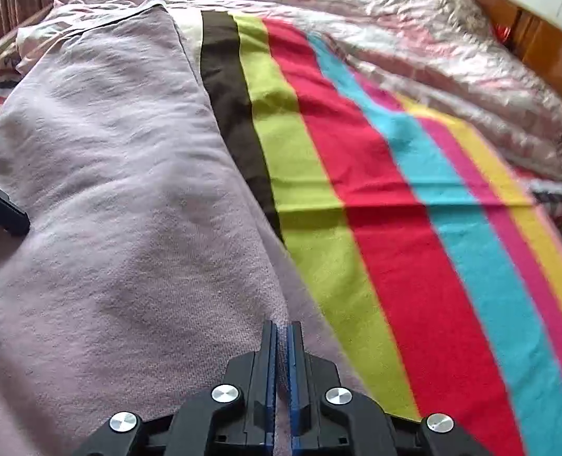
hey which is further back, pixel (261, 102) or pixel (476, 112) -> Pixel (476, 112)
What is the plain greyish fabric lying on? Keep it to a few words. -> a brightly striped cloth
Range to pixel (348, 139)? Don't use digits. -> Twenty-six centimetres
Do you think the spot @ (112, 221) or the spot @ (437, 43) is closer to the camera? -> The spot @ (112, 221)
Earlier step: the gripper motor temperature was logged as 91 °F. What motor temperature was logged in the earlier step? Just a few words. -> 91 °F
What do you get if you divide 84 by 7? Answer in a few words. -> 12
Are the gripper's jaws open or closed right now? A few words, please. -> closed, or very nearly
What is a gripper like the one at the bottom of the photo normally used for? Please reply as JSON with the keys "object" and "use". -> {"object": "gripper", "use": "grasping and holding things"}
